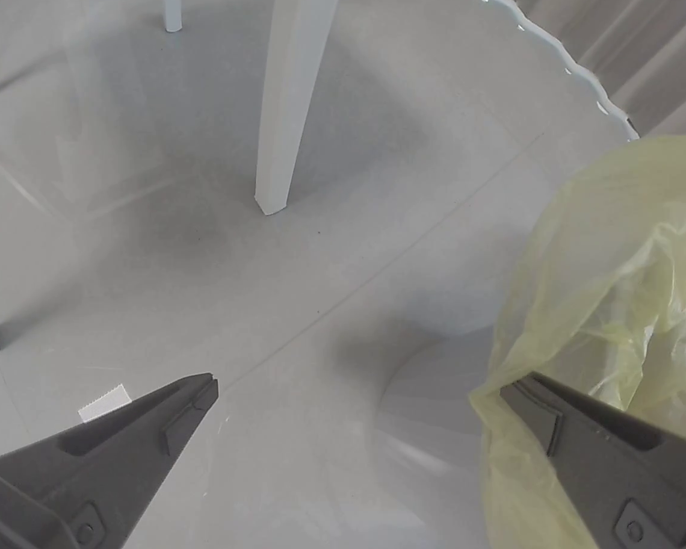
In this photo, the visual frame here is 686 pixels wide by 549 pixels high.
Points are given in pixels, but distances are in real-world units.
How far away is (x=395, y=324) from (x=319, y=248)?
0.12 m

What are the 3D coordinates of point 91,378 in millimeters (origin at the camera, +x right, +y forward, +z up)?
(-227, 236, -103)

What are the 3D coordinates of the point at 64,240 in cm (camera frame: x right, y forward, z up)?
(-29.2, 26.0, 2.4)

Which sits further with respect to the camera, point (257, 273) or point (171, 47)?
point (171, 47)

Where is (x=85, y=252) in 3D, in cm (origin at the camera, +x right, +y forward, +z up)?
(-26.3, 26.5, 1.3)

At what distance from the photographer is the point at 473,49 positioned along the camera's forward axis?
0.60m

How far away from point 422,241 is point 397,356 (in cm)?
14.3

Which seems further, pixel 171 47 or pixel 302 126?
pixel 171 47

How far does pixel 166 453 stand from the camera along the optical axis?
7.6cm

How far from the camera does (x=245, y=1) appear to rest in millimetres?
438

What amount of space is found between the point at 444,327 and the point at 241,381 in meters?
0.23

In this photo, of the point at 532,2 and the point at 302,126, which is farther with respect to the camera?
the point at 532,2

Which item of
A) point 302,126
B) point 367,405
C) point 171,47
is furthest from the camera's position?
point 171,47

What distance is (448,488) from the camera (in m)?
0.29

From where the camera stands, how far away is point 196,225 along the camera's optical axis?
30.8 centimetres

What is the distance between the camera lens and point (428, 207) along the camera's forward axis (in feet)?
1.30

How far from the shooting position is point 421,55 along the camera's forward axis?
0.52m

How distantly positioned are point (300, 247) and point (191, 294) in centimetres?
12.1

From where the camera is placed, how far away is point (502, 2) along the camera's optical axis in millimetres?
820

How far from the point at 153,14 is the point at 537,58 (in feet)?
3.40

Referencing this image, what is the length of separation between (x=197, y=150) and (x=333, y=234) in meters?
0.19

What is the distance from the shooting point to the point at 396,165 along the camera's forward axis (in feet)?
1.33

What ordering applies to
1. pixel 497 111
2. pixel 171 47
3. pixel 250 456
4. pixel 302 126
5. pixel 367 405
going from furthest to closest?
pixel 497 111 → pixel 171 47 → pixel 367 405 → pixel 250 456 → pixel 302 126
